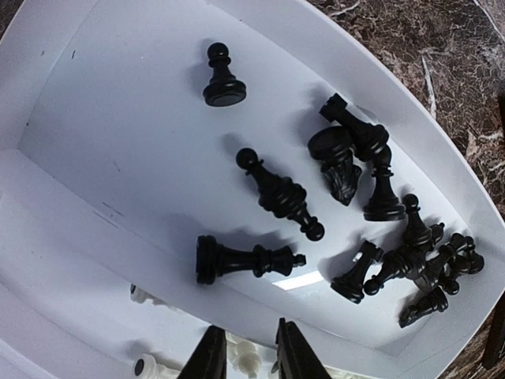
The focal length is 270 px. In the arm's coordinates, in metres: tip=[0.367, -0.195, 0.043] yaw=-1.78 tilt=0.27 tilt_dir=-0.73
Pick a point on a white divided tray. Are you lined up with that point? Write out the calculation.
White divided tray: pixel (120, 170)
Spot straight below the gripper: (249, 323)
Error right in the image ≈ -0.049 m
Error up in the image ≈ 0.061 m
Image right, in the arm's axes = (cos(yaw), sin(yaw)) = (cos(-1.78), sin(-1.78)) = (-0.208, -0.978)
Image up, in the arm's axes = (-sin(yaw), cos(yaw)) = (0.978, -0.208)
Move = error right × image right + error up × image up = -0.049 × (-0.208, -0.978) + 0.061 × (0.978, -0.208) = (0.070, 0.035) m
New position = tip + move = (0.367, -0.195) + (0.070, 0.035) = (0.437, -0.160) m
Distance to move = √(0.070² + 0.035²) = 0.078 m
Lined up (within 0.02 m)? 0.078 ≥ 0.02, so no
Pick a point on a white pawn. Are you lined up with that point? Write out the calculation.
White pawn: pixel (146, 369)
Spot straight below the gripper: (249, 323)
Error right in the image ≈ -0.053 m
Error up in the image ≈ -0.041 m
Image right, in the arm's axes = (cos(yaw), sin(yaw)) = (cos(-1.78), sin(-1.78)) = (-0.208, -0.978)
Image up, in the arm's axes = (-sin(yaw), cos(yaw)) = (0.978, -0.208)
Move = error right × image right + error up × image up = -0.053 × (-0.208, -0.978) + (-0.041) × (0.978, -0.208) = (-0.029, 0.060) m
New position = tip + move = (0.367, -0.195) + (-0.029, 0.060) = (0.338, -0.135) m
Distance to move = √((-0.029)² + 0.060²) = 0.067 m
Lined up (within 0.02 m)? 0.067 ≥ 0.02, so no
